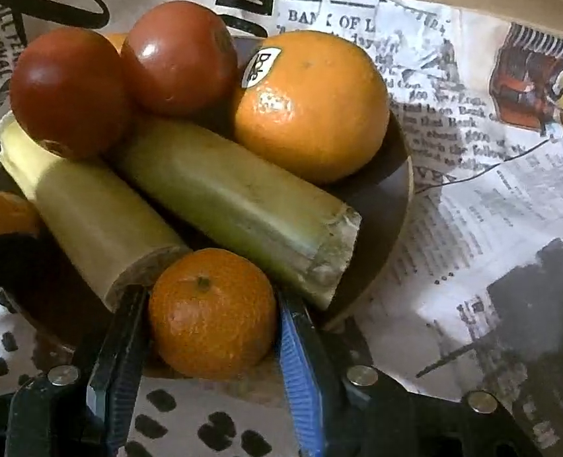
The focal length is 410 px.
In this image, the depth of point x=167, y=231 is roughly 13.2 centimeters.
The range from the camera to point x=66, y=255 is 13.4 centimeters.
The camera's distance to point x=552, y=261 comes out to 15.9 centimeters.
In the comparison between point x=223, y=445 and point x=162, y=123, the closer to the camera is point x=223, y=445.
Comparing point x=332, y=152 with point x=121, y=407, the object at greater depth is point x=332, y=152.
